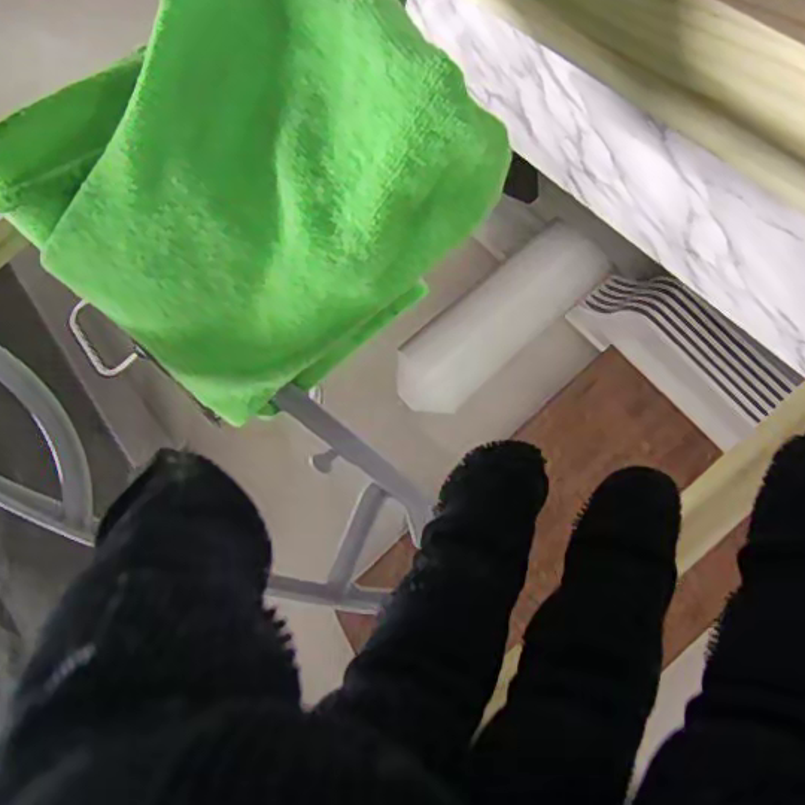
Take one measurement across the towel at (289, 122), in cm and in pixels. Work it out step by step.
True size ≈ 14.2 cm
Endpoints: (101, 309), (404, 9)
Size in the image = √((404 - 101)² + (309 - 9)²) = 426 px
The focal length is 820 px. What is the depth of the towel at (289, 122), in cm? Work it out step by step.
Depth = focal length · true size / size in the image = 820 · 14.2 / 426 = 27.3 cm
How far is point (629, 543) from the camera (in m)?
0.133
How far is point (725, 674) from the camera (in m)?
0.113
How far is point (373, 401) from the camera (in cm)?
54.2
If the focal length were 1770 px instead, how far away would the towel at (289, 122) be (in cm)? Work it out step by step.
Depth = focal length · true size / size in the image = 1770 · 14.2 / 426 = 59.0 cm
